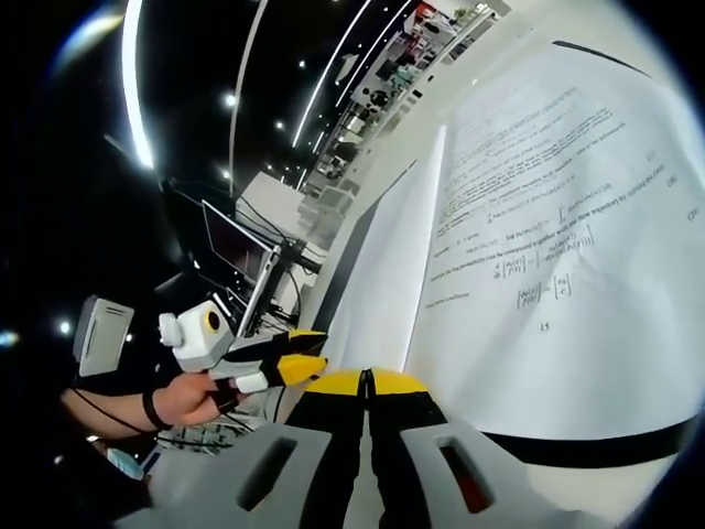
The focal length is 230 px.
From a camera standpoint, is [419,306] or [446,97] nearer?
[419,306]

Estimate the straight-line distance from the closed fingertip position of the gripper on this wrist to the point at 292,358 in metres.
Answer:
0.120

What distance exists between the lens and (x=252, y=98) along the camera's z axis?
8.988 feet

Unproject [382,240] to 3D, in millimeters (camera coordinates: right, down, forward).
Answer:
(24, -32, 259)

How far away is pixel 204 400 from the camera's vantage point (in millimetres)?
204

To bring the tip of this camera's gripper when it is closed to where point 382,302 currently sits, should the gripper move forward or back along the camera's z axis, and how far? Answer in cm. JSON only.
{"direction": "forward", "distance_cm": 5.1}

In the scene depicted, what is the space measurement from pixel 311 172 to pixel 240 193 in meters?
1.611

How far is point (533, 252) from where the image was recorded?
69 millimetres

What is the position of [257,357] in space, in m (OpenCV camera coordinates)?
(-0.133, 0.113, 0.262)

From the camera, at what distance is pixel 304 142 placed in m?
4.555

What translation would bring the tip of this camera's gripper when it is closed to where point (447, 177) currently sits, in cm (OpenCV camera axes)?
(6.5, -13.4, 4.0)

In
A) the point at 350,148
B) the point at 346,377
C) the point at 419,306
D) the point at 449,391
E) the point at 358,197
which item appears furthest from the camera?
the point at 350,148

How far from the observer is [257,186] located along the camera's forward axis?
4367 millimetres

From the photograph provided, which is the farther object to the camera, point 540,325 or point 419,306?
point 419,306

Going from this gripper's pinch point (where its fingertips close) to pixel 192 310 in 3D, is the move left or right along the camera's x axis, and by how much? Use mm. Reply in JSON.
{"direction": "left", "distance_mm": 197}

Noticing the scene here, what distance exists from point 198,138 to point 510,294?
3.762m

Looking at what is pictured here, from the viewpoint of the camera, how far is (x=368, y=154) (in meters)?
2.442

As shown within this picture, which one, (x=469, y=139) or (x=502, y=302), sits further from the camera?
(x=469, y=139)

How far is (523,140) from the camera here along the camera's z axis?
9.5 cm

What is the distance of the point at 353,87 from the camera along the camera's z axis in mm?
4154

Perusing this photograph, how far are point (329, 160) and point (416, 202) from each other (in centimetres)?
494.5

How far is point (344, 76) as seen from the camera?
13.139ft

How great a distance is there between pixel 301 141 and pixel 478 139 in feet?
17.661

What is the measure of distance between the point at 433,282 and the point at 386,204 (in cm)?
23.6

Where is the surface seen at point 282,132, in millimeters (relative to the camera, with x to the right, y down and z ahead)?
(-1676, -2915, 4146)

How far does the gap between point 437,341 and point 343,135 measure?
521.3cm

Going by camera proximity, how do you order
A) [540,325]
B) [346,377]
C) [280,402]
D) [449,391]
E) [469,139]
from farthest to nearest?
[280,402] → [469,139] → [346,377] → [449,391] → [540,325]
